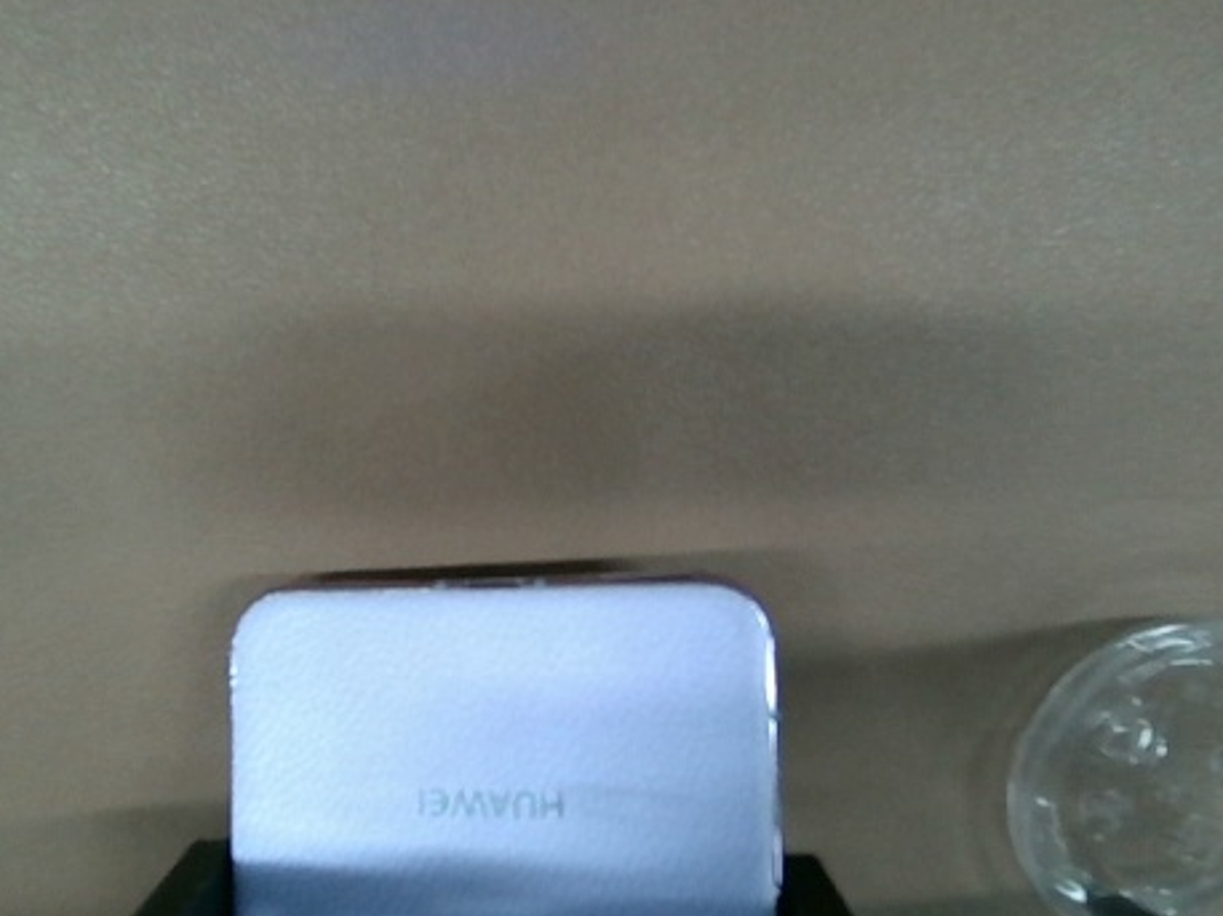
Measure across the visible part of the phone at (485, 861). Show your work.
True span ≈ 7.3 cm
Edge pixels: (233, 861), (778, 861)
Apparent span = 778 - 233 = 545 px
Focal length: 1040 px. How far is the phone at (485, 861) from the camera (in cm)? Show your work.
Distance = focal length · true span / apparent span = 1040 · 7.3 / 545 = 13.9 cm
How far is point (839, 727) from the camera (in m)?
0.169
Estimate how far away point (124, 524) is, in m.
0.148
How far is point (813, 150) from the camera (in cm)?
15.0
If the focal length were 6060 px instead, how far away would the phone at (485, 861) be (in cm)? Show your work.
Distance = focal length · true span / apparent span = 6060 · 7.3 / 545 = 81.2 cm
